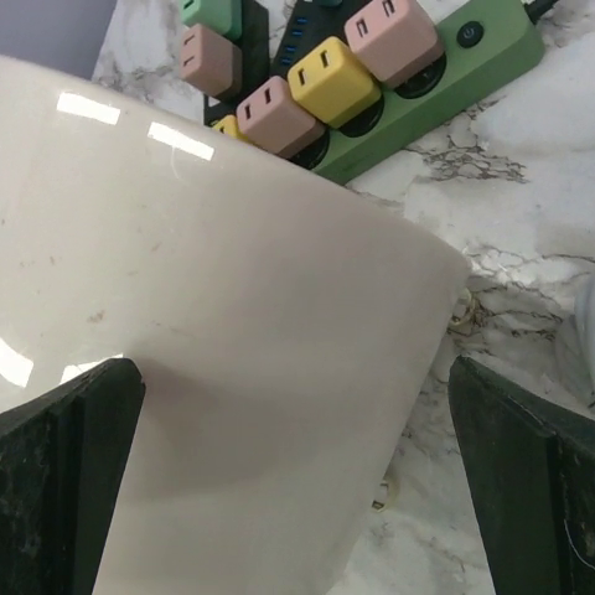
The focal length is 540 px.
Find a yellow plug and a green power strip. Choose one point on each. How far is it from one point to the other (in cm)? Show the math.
Yellow plug: pixel (325, 81), depth ≈ 31.8 cm
Green power strip: pixel (427, 74), depth ≈ 32.3 cm
Difference in the image plane ≈ 6.2 cm
Depth difference = 32.3 - 31.8 = 0.5 cm
Total distance = √(difference in the image plane² + depth difference²) = √(6.2² + 0.5²) = 6.2 cm
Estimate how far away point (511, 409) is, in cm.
10.3
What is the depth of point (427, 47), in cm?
30.4
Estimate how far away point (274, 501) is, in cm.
17.5
